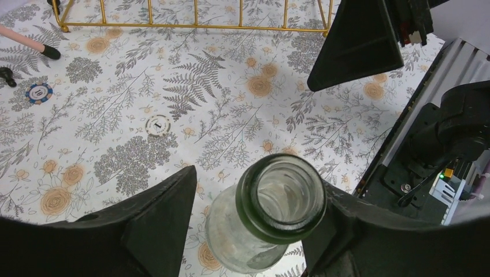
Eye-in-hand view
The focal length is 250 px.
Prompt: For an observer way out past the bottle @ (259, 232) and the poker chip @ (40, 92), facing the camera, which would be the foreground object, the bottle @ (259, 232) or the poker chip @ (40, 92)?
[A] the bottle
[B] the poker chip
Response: [B] the poker chip

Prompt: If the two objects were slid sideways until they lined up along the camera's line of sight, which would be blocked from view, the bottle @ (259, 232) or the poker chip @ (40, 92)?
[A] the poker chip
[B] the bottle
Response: [A] the poker chip

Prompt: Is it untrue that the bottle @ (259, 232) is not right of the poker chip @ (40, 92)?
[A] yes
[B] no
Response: [A] yes

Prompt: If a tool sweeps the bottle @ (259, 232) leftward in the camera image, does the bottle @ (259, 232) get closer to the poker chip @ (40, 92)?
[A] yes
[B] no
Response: [A] yes

